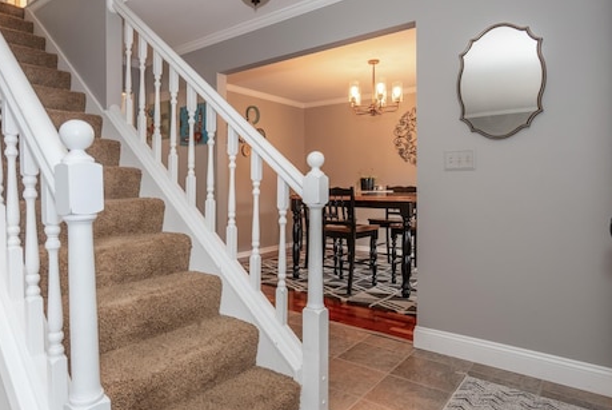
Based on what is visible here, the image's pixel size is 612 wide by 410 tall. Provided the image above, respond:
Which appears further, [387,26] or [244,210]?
[244,210]

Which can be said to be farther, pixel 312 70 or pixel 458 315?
pixel 312 70

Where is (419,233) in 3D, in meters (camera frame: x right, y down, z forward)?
(0.71, 0.18, 2.81)

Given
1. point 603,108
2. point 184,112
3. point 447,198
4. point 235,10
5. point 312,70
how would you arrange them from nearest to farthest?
point 603,108, point 447,198, point 235,10, point 184,112, point 312,70

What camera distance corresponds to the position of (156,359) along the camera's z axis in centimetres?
154

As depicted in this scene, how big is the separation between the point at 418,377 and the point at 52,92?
9.51 ft

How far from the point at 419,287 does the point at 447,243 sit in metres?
0.33

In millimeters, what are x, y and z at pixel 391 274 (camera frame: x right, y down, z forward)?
(941, 789, 4931)

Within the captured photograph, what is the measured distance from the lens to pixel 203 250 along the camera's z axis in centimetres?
218

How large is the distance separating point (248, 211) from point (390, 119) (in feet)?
8.46

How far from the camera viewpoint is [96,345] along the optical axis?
3.25 feet

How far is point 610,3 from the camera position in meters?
2.26

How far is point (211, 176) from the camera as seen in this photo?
223 centimetres

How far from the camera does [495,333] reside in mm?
2543

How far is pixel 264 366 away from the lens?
1.94m

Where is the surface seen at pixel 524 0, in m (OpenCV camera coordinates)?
(1.13, -1.06, 2.46)

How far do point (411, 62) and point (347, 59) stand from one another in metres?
0.85

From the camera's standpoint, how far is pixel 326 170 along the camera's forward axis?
24.6 ft

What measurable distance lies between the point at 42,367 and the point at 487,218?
2.32 metres

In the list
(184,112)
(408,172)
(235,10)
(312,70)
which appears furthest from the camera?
(408,172)

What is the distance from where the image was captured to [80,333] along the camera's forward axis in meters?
0.96

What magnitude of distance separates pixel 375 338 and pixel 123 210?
185cm

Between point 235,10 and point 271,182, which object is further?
point 271,182
